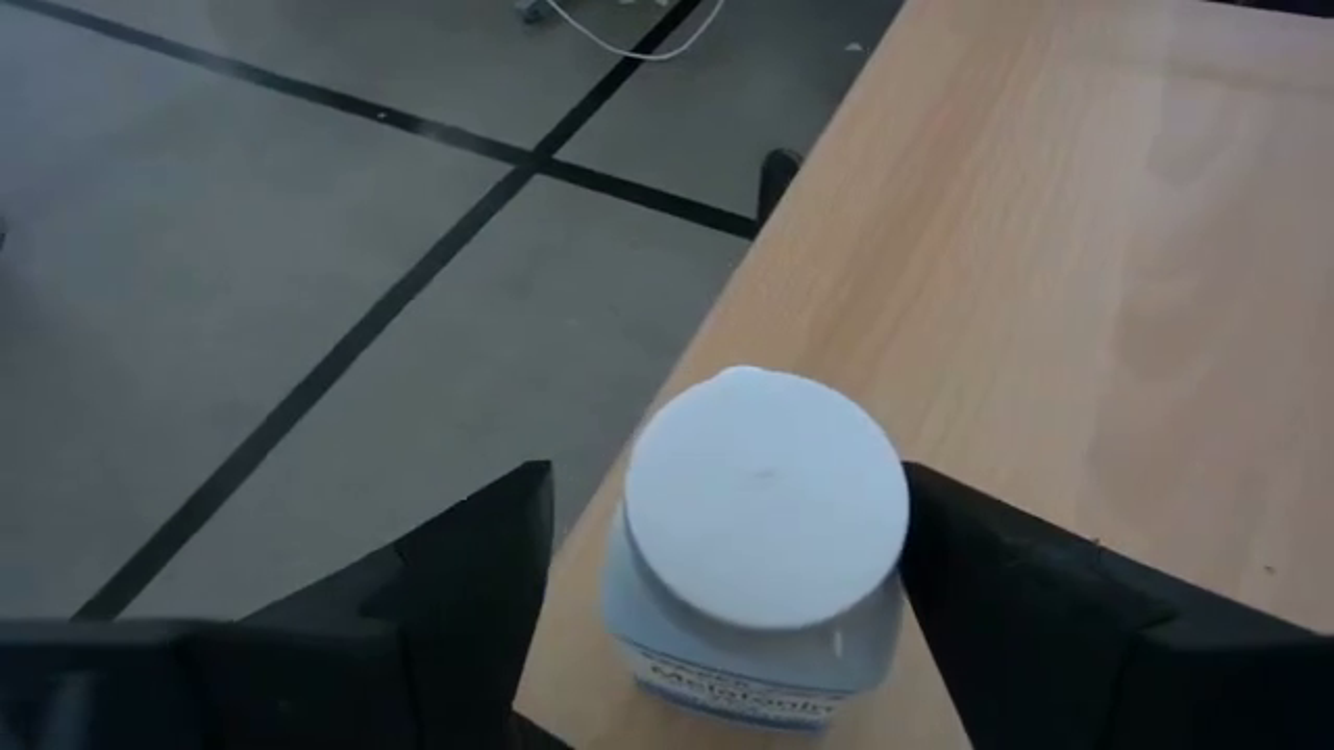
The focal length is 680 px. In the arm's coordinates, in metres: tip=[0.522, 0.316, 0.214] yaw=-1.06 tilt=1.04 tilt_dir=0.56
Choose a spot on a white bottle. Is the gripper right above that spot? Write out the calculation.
White bottle: pixel (753, 594)
Where the gripper would land: (733, 499)
Error right in the picture ≈ 0.002 m
Error up in the picture ≈ -0.024 m
Picture right, in the arm's axes = (cos(yaw), sin(yaw)) = (cos(-1.06), sin(-1.06)) = (0.489, -0.872)
Picture up, in the arm's axes = (-sin(yaw), cos(yaw)) = (0.872, 0.489)
Move = error right × picture right + error up × picture up = 0.002 × (0.489, -0.872) + (-0.024) × (0.872, 0.489) = (-0.020, -0.013) m
Goal = tip + move = (0.522, 0.316) + (-0.020, -0.013) = (0.502, 0.303) m
Distance to move = √((-0.020)² + (-0.013)²) = 0.024 m
Lined up (within 0.02 m)? 0.024 ≥ 0.02, so no
